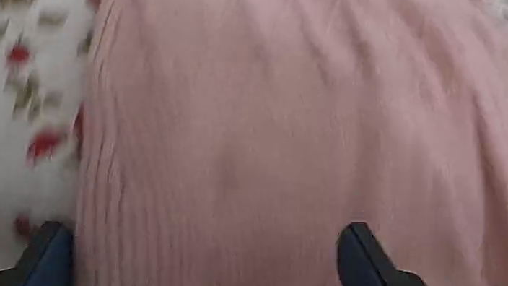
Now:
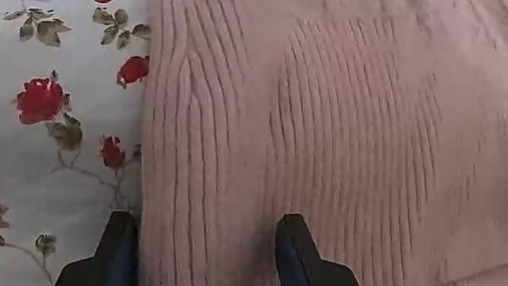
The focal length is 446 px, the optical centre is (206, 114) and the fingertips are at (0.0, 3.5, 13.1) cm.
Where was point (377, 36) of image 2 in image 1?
[312, 90]
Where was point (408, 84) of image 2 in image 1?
[340, 141]
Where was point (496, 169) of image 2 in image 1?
[430, 222]
